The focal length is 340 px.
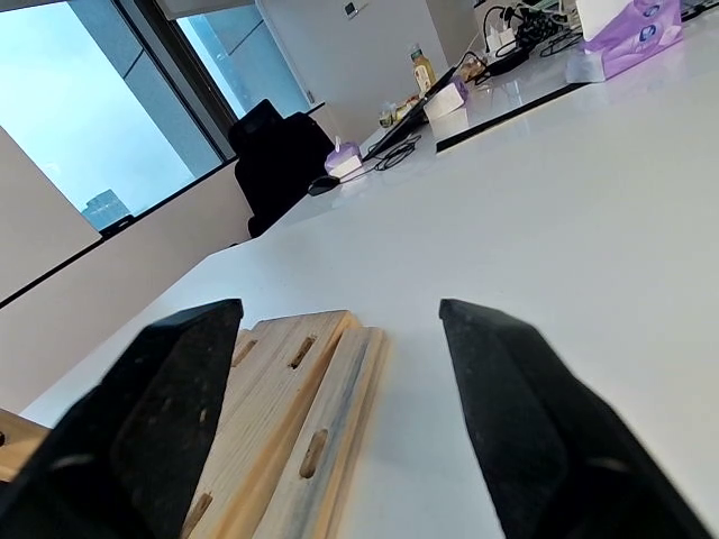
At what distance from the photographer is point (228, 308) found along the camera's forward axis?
0.096 metres

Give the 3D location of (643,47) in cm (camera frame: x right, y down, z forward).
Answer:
(41.2, -33.7, 46.9)

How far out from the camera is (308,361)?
10.63 inches

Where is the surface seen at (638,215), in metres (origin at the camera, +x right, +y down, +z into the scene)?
(0.200, -0.051, 0.235)

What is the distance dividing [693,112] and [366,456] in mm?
404

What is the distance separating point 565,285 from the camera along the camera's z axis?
0.719ft

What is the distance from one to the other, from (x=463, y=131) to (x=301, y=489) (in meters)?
0.669

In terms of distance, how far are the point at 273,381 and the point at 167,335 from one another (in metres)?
0.212

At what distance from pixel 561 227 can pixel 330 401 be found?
8.73 inches

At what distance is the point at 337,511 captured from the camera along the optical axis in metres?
0.172

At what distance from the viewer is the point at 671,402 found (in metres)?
0.140

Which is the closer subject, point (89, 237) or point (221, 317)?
point (221, 317)

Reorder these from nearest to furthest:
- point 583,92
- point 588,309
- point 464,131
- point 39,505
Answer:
point 39,505 < point 588,309 < point 583,92 < point 464,131

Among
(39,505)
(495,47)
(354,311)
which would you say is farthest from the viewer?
(495,47)

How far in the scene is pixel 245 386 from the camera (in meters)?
0.286

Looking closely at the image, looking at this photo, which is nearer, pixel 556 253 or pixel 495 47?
pixel 556 253

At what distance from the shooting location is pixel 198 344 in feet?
0.258

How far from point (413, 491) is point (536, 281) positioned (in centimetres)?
15.9

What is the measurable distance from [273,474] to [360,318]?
150 mm

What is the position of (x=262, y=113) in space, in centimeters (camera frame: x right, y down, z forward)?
(-38.8, -78.2, 153.1)

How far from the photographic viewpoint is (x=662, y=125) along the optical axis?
0.310 meters

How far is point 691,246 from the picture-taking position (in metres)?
0.192

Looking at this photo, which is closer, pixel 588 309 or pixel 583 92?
pixel 588 309
